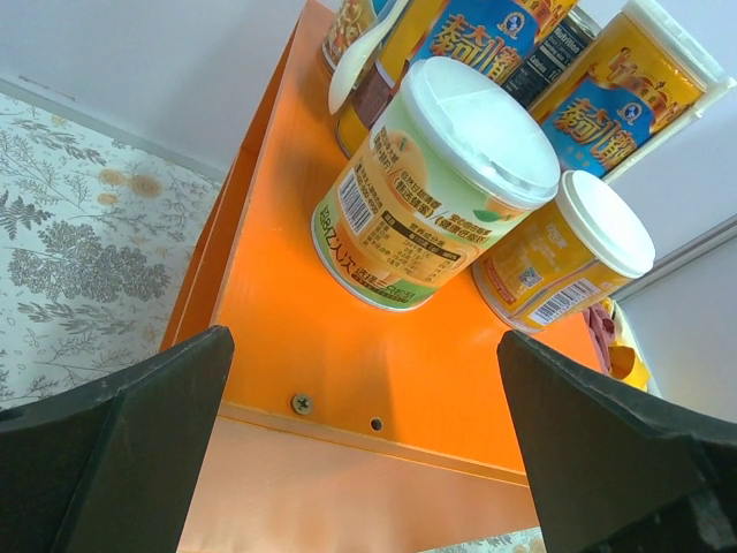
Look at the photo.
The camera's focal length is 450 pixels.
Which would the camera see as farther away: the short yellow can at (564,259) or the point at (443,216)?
Probably the short yellow can at (564,259).
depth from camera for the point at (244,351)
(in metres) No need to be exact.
I'd say 0.16 m.
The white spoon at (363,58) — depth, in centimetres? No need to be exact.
About 24 cm from the camera.
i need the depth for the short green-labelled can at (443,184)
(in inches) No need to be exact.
Close to 6 in.
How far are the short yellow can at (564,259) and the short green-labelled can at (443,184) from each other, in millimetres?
I'd say 99 mm.
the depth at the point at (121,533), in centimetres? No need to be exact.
About 9 cm.
